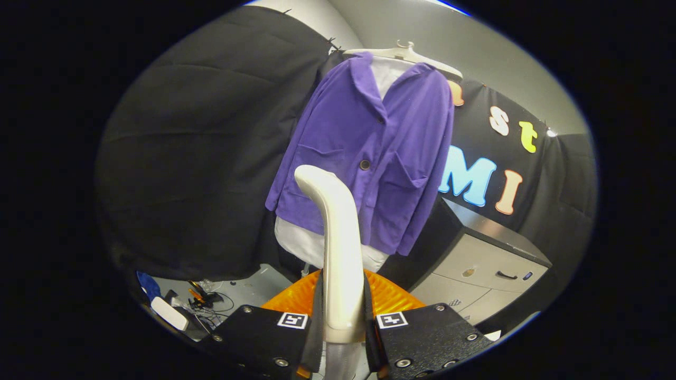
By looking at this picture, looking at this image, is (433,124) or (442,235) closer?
(433,124)

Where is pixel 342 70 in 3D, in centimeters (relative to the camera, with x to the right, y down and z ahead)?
(-0.2, -37.6, 33.4)

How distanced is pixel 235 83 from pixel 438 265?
3.620 ft

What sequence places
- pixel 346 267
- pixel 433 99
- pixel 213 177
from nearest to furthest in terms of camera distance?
pixel 346 267
pixel 433 99
pixel 213 177

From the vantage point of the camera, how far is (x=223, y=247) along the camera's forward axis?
814 mm

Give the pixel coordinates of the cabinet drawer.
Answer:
(491,264)

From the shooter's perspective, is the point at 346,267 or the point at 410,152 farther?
the point at 410,152

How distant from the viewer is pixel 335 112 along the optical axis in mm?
370

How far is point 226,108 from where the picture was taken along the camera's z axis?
0.56 m

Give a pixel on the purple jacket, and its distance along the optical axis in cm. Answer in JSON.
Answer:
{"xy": [369, 153], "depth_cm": 34.6}

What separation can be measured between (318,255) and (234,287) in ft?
3.32

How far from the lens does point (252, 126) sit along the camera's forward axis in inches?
27.96

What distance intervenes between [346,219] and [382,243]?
297mm

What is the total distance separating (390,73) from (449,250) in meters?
0.54

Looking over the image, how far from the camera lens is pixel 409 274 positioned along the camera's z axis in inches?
17.87

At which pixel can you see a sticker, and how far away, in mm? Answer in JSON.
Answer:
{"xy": [468, 273], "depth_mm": 336}

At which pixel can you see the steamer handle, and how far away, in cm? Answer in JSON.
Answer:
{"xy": [338, 227], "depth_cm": 13.5}

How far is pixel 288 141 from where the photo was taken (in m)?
0.88

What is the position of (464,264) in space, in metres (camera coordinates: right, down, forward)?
(0.316, 0.203, 0.335)

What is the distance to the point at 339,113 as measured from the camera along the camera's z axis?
0.37m

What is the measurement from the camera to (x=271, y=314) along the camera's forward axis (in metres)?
0.06
